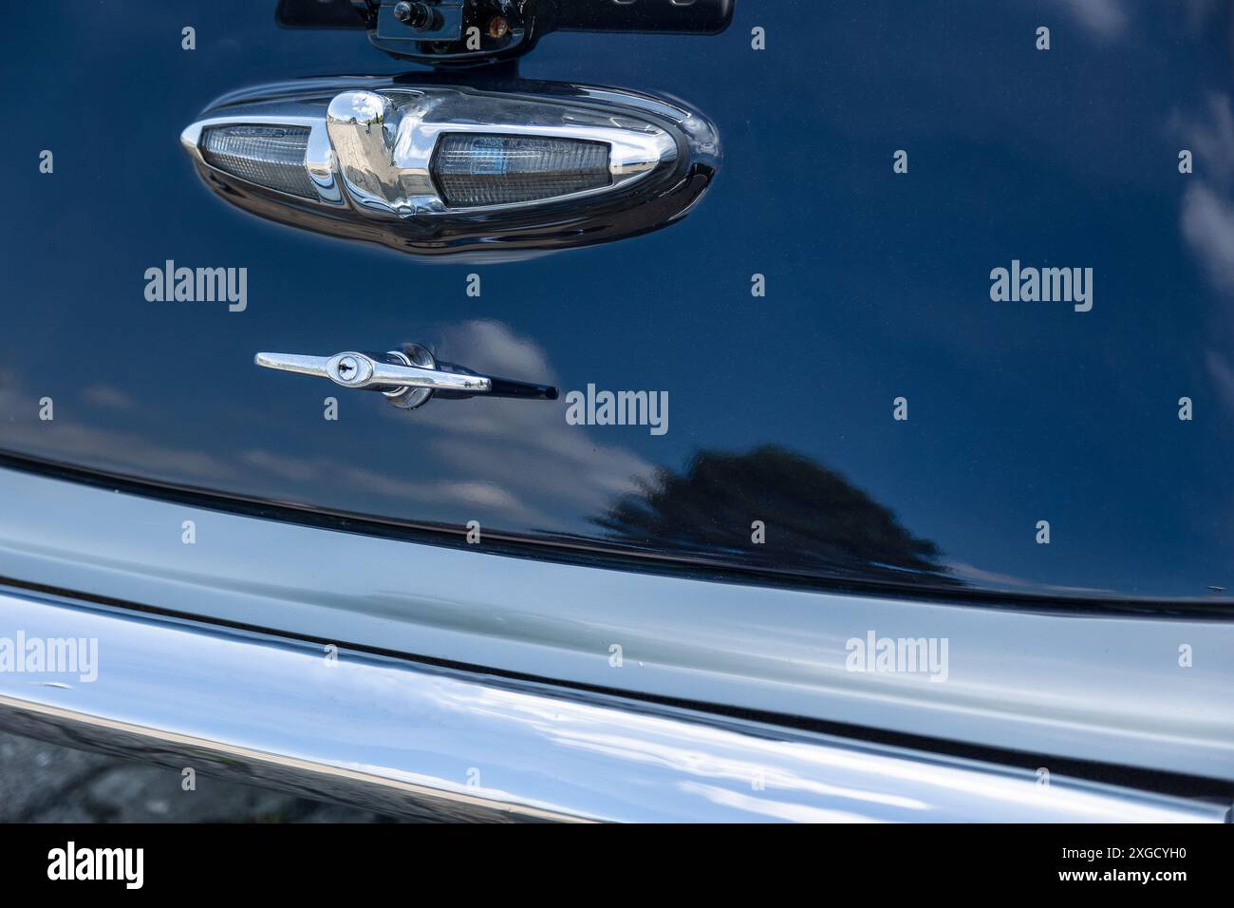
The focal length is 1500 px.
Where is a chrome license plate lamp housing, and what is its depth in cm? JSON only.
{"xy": [411, 131], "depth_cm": 60.5}
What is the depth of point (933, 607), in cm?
57.6
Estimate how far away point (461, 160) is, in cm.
60.9
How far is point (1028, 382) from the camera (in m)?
0.580
